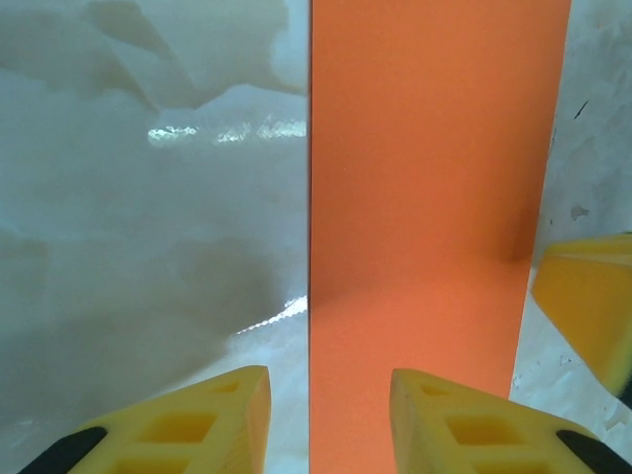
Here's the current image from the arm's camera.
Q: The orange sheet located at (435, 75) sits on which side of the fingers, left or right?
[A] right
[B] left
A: [A]
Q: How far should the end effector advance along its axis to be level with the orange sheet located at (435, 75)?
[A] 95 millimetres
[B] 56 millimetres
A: [B]
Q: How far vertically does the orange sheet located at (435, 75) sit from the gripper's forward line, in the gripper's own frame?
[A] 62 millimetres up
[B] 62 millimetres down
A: [A]
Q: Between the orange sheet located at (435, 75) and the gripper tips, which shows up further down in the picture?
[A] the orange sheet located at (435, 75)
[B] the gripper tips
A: [B]
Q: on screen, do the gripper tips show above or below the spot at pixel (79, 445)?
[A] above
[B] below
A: [A]
